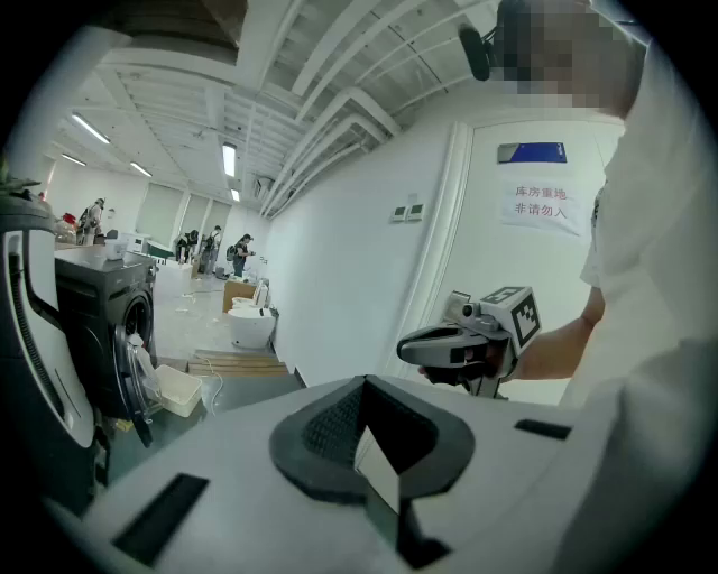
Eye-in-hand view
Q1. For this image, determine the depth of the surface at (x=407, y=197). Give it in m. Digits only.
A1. 0.84

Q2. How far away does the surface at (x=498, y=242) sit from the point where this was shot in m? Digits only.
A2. 0.49

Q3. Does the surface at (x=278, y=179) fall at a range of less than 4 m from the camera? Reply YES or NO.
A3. YES

